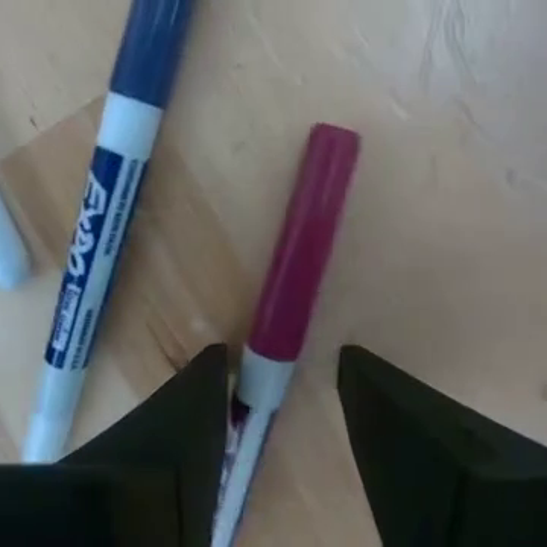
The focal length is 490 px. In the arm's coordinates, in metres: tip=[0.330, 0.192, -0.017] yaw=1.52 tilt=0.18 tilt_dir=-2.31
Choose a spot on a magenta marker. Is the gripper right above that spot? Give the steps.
Magenta marker: pixel (286, 274)
Going straight down, the gripper lands at: (285, 358)
Gap right in the image ≈ 0.001 m
Gap up in the image ≈ 0.023 m
Image right, in the arm's axes = (cos(yaw), sin(yaw)) = (cos(1.52), sin(1.52)) = (0.051, 0.999)
Image up, in the arm's axes = (-sin(yaw), cos(yaw)) = (-0.999, 0.051)
Move = gap right × image right + gap up × image up = 0.001 × (0.051, 0.999) + 0.023 × (-0.999, 0.051) = (-0.023, 0.002) m
New position = tip + move = (0.330, 0.192) + (-0.023, 0.002) = (0.307, 0.194) m
Distance to move = √((-0.023)² + 0.002²) = 0.023 m
Lined up (within 0.02 m)? 0.023 ≥ 0.02, so no
